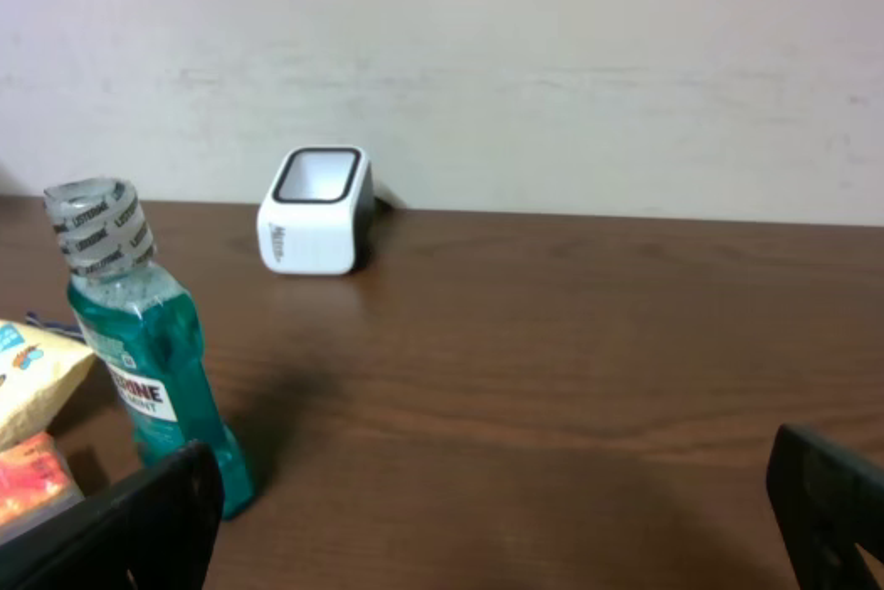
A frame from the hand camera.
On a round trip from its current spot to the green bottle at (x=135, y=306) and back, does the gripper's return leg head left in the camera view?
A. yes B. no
B. no
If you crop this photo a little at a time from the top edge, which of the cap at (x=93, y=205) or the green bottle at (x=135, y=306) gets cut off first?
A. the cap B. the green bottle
A. the cap
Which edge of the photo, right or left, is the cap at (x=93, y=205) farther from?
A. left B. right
B. right
